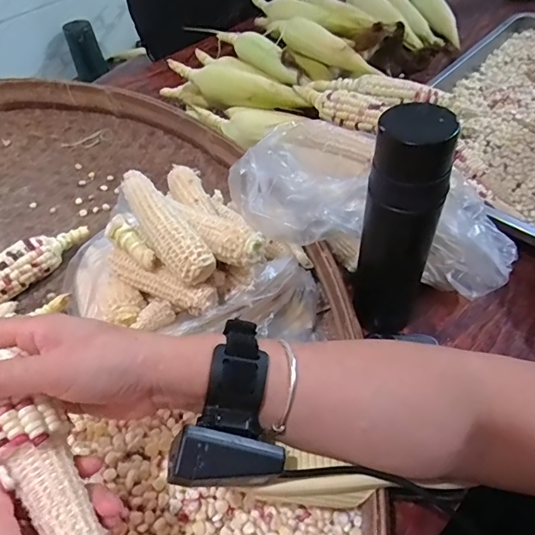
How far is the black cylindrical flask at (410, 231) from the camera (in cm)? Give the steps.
Opposite edges: (422, 102), (384, 334)
Real size ≈ 21.7 cm
Apparent size = √((422 − 384)² + (334 − 102)²) = 235 px
Focal length ≈ 440 px
Distance = focal length × real size / apparent size = 440 × 21.7 / 235 = 40.6 cm
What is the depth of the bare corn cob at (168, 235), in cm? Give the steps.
Opposite edges: (122, 181), (207, 278)
Real size ≈ 11.9 cm
Apparent size = √((207 − 122)² + (278 − 181)²) = 129 px
Distance = focal length × real size / apparent size = 440 × 11.9 / 129 = 40.6 cm
